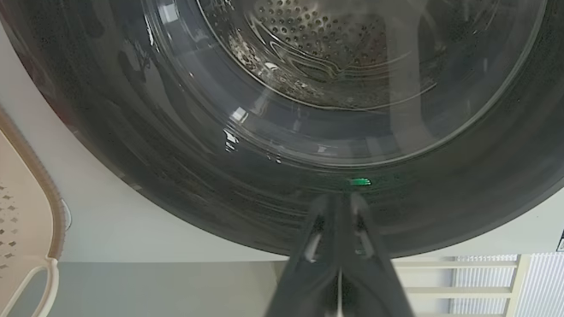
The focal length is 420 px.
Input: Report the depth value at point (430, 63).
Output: 35.1 cm
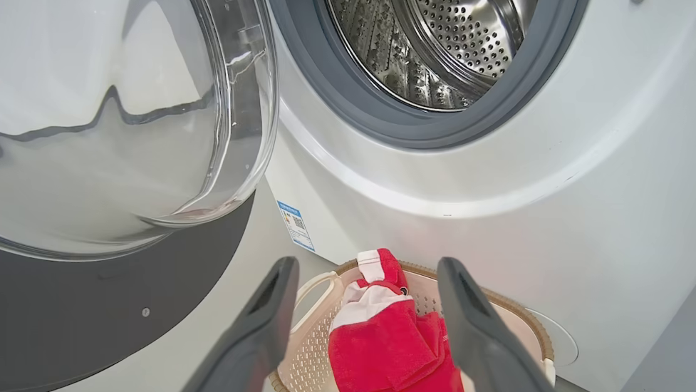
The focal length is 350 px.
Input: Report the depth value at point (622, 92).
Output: 23.6 cm
